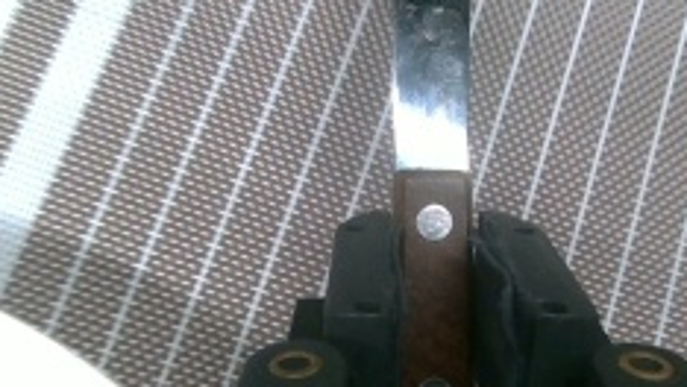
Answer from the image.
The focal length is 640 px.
<question>What's the camera's distance to the spot at (653, 318)?</question>
<answer>About 5.5 inches</answer>
<question>If I'm looking through this camera, how far away is the spot at (248, 350)?</question>
<answer>About 5.3 inches</answer>
<question>Kindly provide the distance between the spot at (224, 118) and the spot at (248, 350).</question>
<answer>About 2.0 inches</answer>
<question>How much distance separates the camera from the spot at (526, 124)?</question>
<answer>About 5.9 inches</answer>
<question>What is the depth value of the spot at (224, 118)?</question>
<answer>About 5.8 inches</answer>
<question>How far would I have to move to get from the spot at (565, 300) to the spot at (609, 359) in a straight line?</question>
<answer>About 0.4 inches</answer>
<question>Can you tell how far the spot at (609, 359) is from the camera?</question>
<answer>About 2.8 inches</answer>
<question>Give me the depth of the spot at (444, 115).</question>
<answer>About 4.2 inches</answer>
